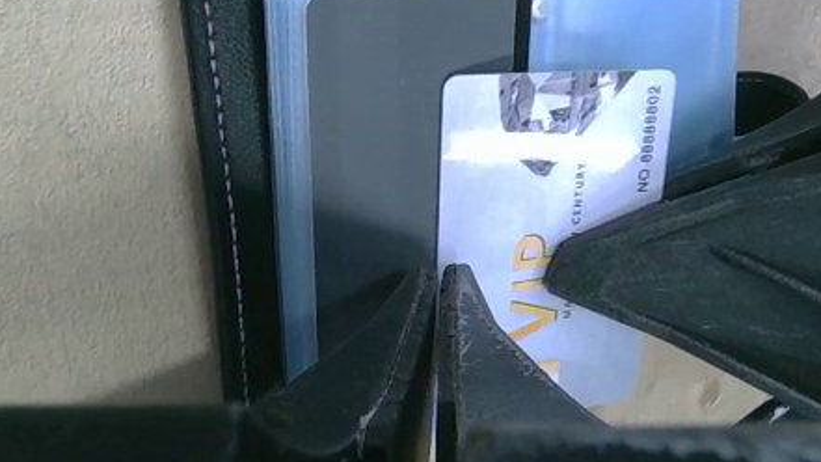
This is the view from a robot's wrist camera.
Because of the white VIP card near x=550, y=153, which side of the frame is the safe lane, right or left? left
Would nudging the camera leftward bring the white VIP card near x=550, y=153 closer to the middle of the view? no
